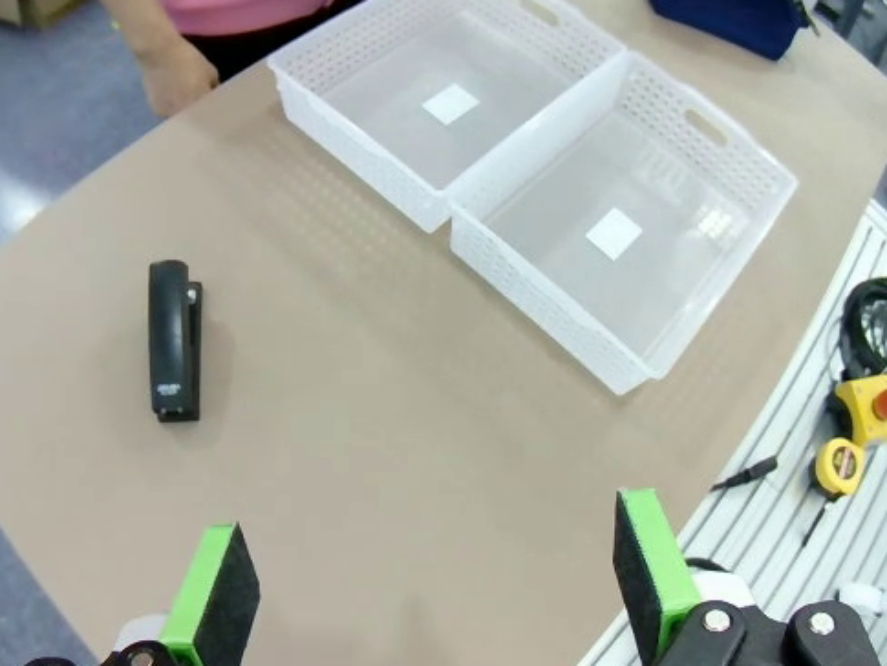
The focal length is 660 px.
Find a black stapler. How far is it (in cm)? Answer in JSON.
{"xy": [170, 339], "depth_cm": 47.0}
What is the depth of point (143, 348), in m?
0.517
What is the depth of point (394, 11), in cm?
62.6
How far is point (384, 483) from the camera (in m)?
0.485
